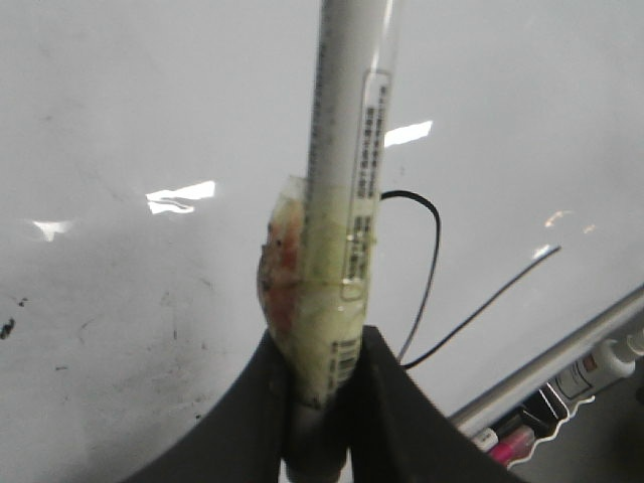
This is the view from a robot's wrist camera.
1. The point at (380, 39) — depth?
approx. 7.9 cm
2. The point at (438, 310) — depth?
approx. 27.1 cm
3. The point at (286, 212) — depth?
approx. 9.9 cm
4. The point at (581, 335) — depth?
approx. 36.3 cm
